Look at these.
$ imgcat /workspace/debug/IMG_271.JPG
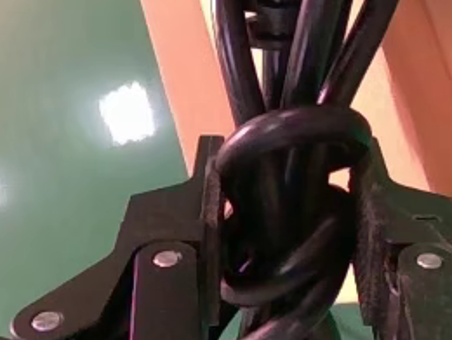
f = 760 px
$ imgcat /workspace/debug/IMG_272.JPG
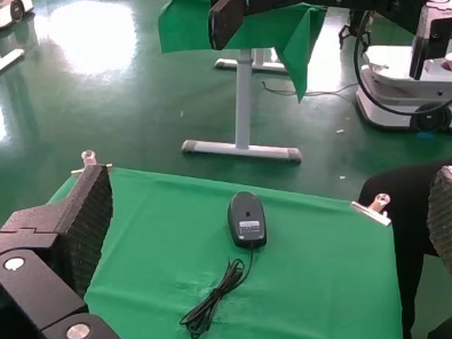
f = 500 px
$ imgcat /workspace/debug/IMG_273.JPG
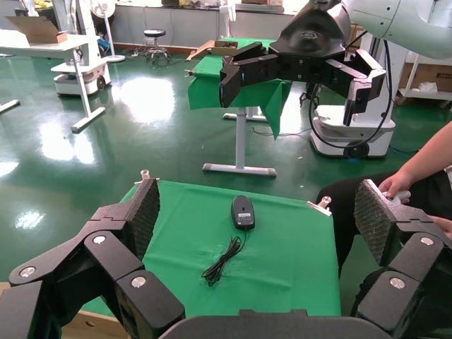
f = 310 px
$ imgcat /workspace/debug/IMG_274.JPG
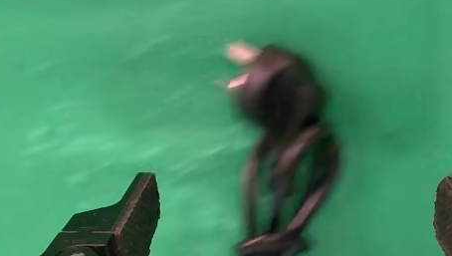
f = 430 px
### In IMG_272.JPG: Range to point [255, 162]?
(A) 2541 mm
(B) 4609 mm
A

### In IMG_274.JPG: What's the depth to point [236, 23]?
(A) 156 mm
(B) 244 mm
B

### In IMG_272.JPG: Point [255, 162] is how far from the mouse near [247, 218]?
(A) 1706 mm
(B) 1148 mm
A

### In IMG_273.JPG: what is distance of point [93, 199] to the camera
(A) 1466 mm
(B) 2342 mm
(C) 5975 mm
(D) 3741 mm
B

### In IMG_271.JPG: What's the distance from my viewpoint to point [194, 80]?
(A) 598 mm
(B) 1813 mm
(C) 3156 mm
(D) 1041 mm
A

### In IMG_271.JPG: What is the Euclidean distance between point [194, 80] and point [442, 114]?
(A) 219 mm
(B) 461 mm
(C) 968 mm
A

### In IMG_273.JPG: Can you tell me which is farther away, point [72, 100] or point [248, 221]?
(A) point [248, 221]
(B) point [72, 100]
B

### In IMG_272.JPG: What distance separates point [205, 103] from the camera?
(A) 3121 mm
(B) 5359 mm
A

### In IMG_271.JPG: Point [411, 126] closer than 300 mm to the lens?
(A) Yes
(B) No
B

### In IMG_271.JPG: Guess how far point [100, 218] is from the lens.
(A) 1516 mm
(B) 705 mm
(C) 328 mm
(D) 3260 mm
B

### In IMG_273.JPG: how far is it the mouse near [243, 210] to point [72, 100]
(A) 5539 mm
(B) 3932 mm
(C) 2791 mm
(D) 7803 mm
B

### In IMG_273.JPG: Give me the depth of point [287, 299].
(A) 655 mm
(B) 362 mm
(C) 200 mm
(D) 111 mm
A

